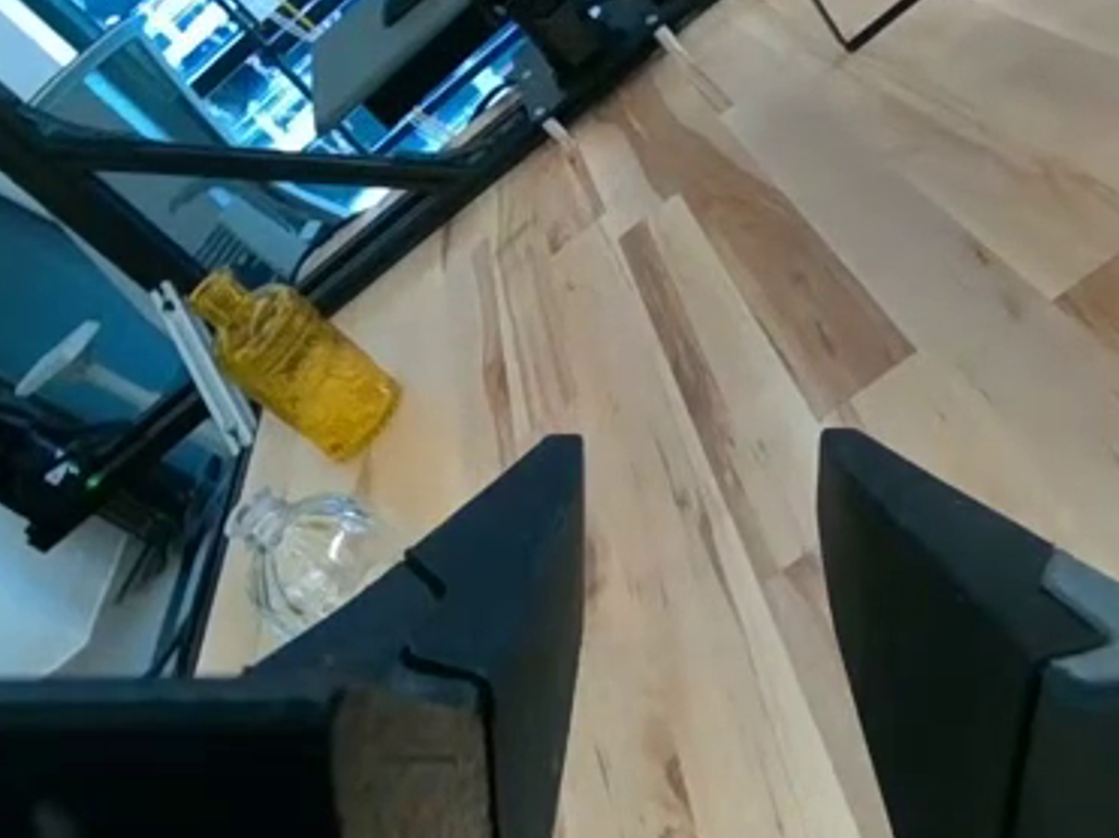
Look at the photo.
width of the yellow vase at pixel (294, 360) - 61 mm
the yellow vase at pixel (294, 360) distance to camera - 568 mm
the yellow vase at pixel (294, 360) tip-to-tip length - 133 mm
